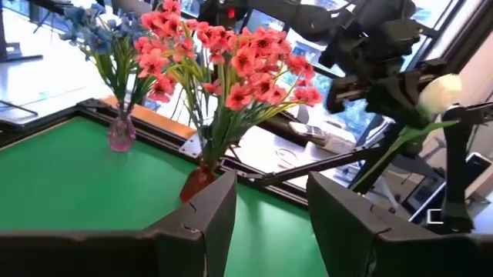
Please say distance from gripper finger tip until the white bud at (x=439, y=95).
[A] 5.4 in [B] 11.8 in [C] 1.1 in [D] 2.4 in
B
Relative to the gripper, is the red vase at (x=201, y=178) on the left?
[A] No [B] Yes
B
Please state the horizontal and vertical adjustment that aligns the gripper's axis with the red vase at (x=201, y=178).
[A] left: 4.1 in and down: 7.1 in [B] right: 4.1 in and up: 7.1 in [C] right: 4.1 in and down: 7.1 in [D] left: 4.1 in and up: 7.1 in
A
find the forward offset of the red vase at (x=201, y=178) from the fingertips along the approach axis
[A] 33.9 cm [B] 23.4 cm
A
